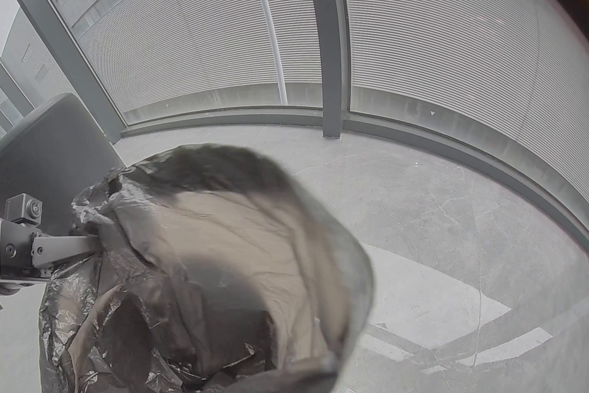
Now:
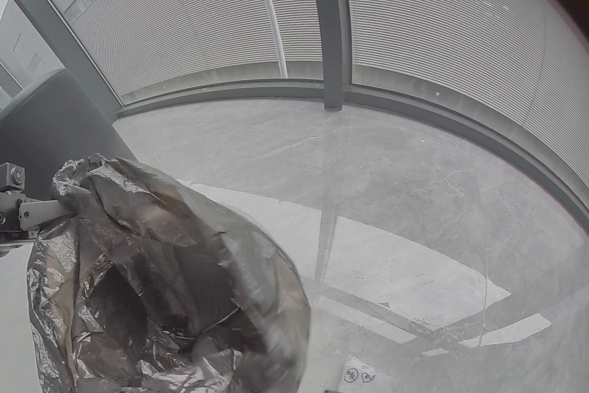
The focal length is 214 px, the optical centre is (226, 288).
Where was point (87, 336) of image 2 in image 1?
[94, 375]
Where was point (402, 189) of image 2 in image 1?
[398, 220]
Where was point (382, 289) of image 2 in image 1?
[377, 322]
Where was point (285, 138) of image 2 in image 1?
[284, 167]
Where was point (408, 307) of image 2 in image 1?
[403, 339]
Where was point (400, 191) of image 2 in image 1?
[396, 222]
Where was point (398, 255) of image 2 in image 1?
[393, 287]
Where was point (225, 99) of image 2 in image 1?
[226, 124]
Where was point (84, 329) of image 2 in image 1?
[92, 368]
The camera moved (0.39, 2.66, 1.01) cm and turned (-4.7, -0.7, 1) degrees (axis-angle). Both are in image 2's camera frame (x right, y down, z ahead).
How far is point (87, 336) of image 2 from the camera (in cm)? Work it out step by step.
In image 1: (94, 375)
Lens distortion: too large to triangulate
Depth ≈ 20.7 cm
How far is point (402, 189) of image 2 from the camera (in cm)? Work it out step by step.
In image 1: (398, 220)
Lens distortion: too large to triangulate
Depth ≈ 37.3 cm
